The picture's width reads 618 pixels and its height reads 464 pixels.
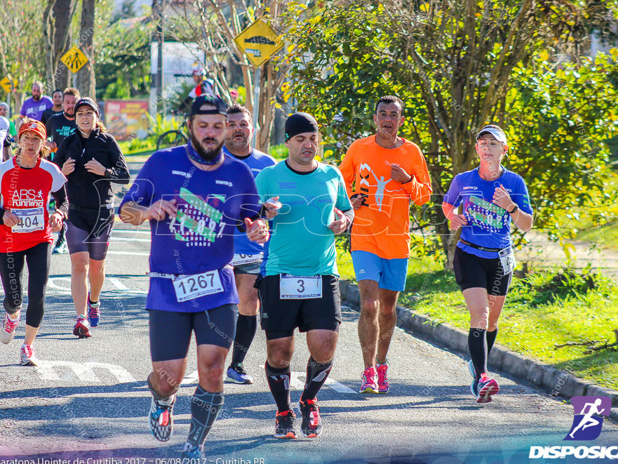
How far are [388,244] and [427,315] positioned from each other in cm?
518

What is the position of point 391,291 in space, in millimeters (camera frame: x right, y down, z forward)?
(670, 483, 13899)

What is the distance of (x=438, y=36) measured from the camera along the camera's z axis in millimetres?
20836

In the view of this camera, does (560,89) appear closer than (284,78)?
Yes

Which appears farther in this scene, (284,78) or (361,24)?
(284,78)

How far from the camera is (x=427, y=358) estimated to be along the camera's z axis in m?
16.2

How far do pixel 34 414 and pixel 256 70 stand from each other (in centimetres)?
1488

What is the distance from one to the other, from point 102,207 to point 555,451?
21.5 feet

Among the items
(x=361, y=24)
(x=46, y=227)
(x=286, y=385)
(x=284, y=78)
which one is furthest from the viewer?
(x=284, y=78)

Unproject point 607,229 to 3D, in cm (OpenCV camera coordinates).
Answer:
(588, -6, 3379)

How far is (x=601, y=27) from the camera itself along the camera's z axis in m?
21.7

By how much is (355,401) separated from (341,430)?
1632mm

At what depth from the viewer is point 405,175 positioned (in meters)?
13.3

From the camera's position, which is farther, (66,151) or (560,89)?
(560,89)

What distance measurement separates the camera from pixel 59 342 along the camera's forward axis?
51.0 ft

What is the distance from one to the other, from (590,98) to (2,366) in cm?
1001

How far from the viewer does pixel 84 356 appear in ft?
47.8

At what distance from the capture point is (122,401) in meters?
12.2

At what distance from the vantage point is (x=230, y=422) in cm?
1147

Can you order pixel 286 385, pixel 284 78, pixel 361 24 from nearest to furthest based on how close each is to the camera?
pixel 286 385 < pixel 361 24 < pixel 284 78

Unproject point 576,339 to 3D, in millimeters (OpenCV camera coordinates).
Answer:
(2553, 1022, 16363)

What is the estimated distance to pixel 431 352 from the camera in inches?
661

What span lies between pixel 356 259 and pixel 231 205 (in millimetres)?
4107
